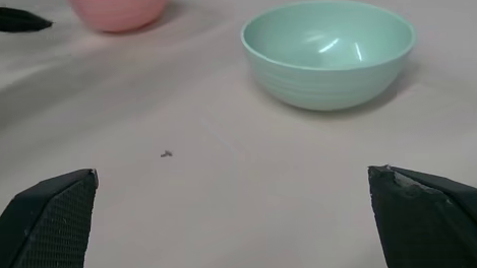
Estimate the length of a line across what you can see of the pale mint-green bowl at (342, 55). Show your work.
Actual size ≈ 10.5 cm
Endpoints: (247, 55), (407, 55)
Size in pixels = 407 - 247 = 160 px
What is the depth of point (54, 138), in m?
0.32
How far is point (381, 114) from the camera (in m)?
0.30
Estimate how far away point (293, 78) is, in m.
0.28
